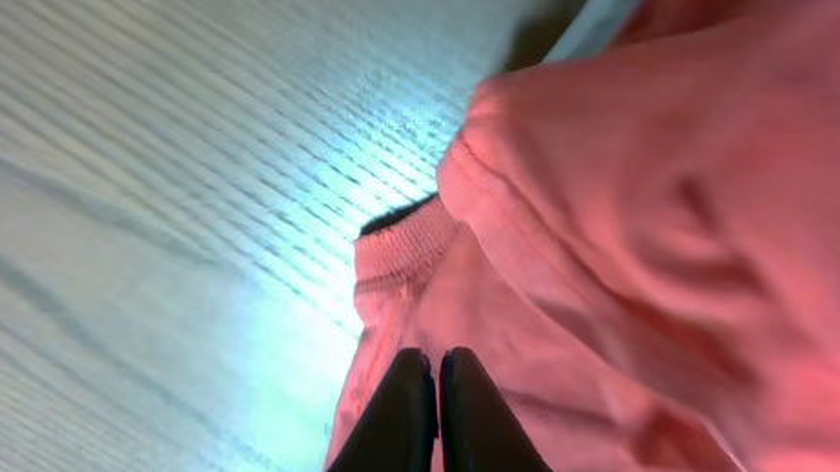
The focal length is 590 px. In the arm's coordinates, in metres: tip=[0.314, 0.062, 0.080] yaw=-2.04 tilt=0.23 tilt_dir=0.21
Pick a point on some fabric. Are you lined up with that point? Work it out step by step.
Fabric: pixel (724, 150)
Where the gripper would land: (476, 204)
Offset right in the picture ~ 0.067 m
Offset up in the picture ~ 0.020 m
Picture right, in the arm's axes = (cos(yaw), sin(yaw)) = (cos(-2.04), sin(-2.04)) = (-0.452, -0.892)
Picture up, in the arm's axes = (-sin(yaw), cos(yaw)) = (0.892, -0.452)
Move = offset right * picture right + offset up * picture up = 0.067 * (-0.452, -0.892) + 0.020 * (0.892, -0.452) = (-0.012, -0.069) m
New position = tip + move = (0.314, 0.062) + (-0.012, -0.069) = (0.302, -0.007) m
Length of the move = sqrt((-0.012)**2 + (-0.069)**2) = 0.070 m
Lined up (within 0.02 m)? 0.070 >= 0.02, so no
